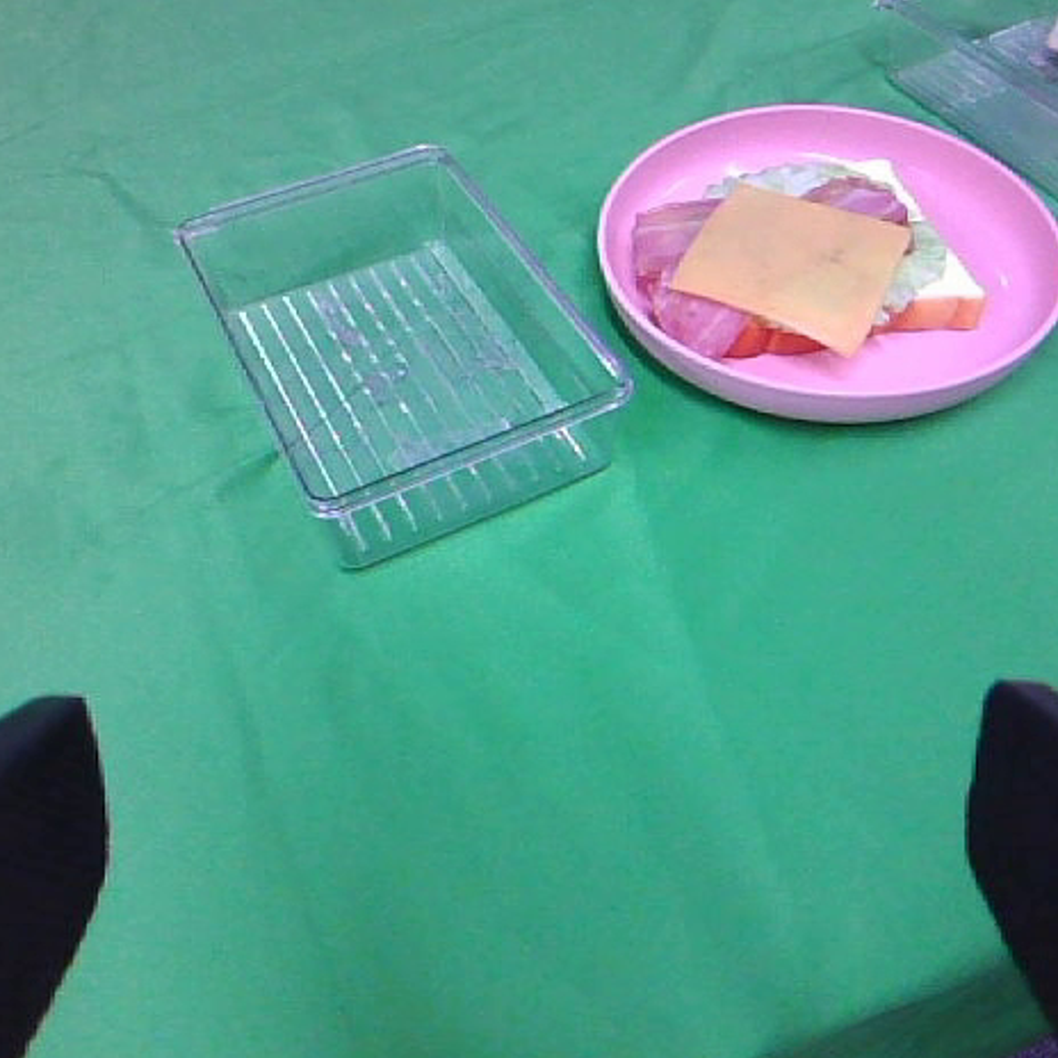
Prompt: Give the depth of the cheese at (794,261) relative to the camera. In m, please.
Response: 0.506 m

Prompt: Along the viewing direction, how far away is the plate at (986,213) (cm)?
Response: 54.6 cm

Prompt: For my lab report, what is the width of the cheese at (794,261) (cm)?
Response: 8.6 cm

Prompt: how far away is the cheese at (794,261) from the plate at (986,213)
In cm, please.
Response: 11.2 cm

